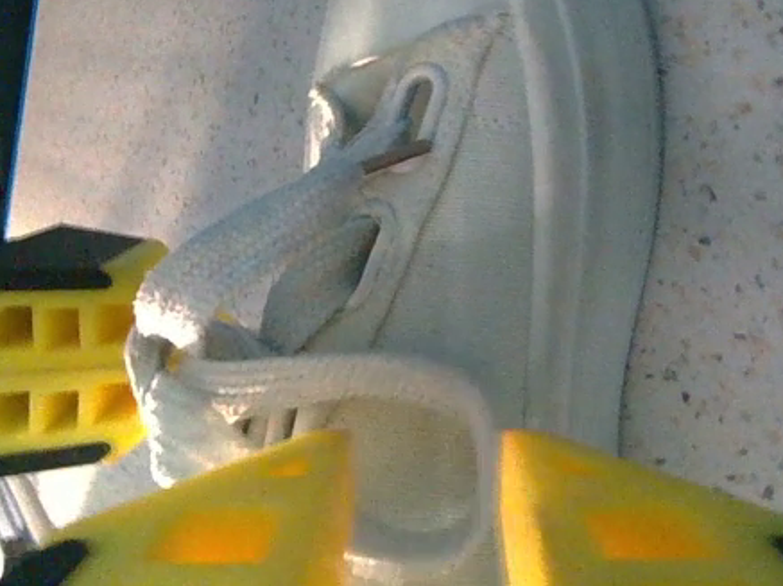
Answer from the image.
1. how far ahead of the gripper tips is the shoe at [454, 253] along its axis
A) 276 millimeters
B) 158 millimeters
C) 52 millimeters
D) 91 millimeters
C
